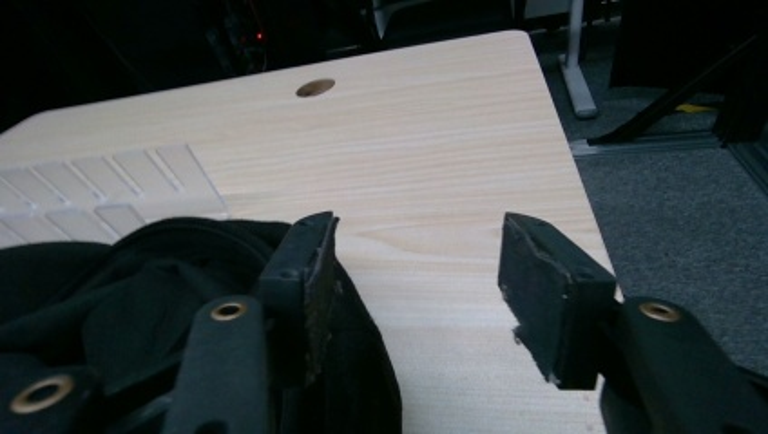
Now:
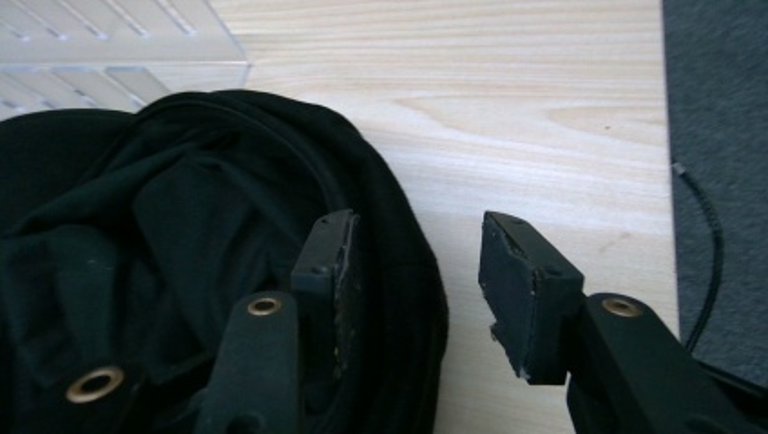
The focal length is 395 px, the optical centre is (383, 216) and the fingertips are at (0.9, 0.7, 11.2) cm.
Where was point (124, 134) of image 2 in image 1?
[95, 264]
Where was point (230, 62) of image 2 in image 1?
[213, 214]
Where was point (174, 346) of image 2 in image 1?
out of view
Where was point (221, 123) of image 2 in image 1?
[192, 249]
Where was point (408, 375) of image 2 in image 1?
out of view
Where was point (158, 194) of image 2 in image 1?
[113, 304]
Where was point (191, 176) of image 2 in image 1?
[149, 280]
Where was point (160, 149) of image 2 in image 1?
[127, 275]
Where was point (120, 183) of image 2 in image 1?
[77, 306]
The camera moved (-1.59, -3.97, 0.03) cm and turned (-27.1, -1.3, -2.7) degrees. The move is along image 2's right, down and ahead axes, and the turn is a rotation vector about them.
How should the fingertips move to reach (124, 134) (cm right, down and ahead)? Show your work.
In image 1: (95, 264)
Lens distortion: small
With the camera's turn undone = (95, 264) rotated by (27.1, 1.3, 2.7) degrees = (93, 57)
Parallax in y = 57 - 134 = -77 px
Pixels from centre = 57 - 216 = -159 px
Depth = (focal length · move down - pixels from centre · move ahead) / parallax = (395 · (-3.97) - (-159) · 0.03) / (-77) = (-1568.15 - (-4.77)) / (-77) = -1563.38 / (-77) = 20.3 cm
Right of the camera = (x - centre x) · depth / focal length = (124 - 383) · 20.3 / 395 = -13.3 cm
Down from the camera = (y - centre y) · depth / focal length = (134 - 216) · 20.3 / 395 = -4.2 cm
From the fingertips = (right, down, depth) - fingertips = (-13.3, -4.2, 20.3) - (0.9, 0.7, 11.2) = (-14.2, -4.9, 9.1) cm
Would closing now pinch that exact spot? no
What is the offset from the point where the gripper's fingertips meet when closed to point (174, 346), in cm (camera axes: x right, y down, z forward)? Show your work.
In image 1: out of view, so can't triangulate
Depth by eye ≈ 17.2 cm
Right of the camera = (x - centre x) · depth / focal length = (174 - 383) · 17.2 / 395 = -9.1 cm
Down from the camera = (y - centre y) · depth / focal length = (346 - 216) · 17.2 / 395 = 5.7 cm
From the fingertips = (right, down, depth) - fingertips = (-9.1, 5.7, 17.2) - (0.9, 0.7, 11.2) = (-10.0, 5.0, 6.0) cm
Would closing now pinch that exact spot? no
